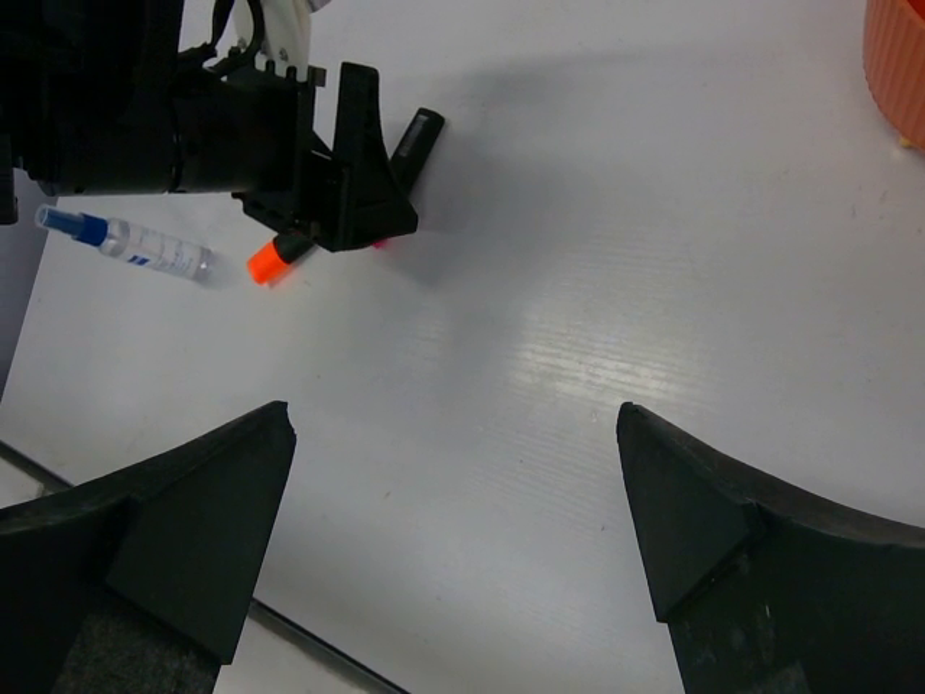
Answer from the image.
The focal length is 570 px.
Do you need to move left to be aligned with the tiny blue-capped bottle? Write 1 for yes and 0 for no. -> 1
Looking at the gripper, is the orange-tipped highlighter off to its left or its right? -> Hmm, left.
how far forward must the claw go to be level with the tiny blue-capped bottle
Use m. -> Estimated 0.259 m.
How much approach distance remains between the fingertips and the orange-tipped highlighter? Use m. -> The orange-tipped highlighter: 0.253 m.
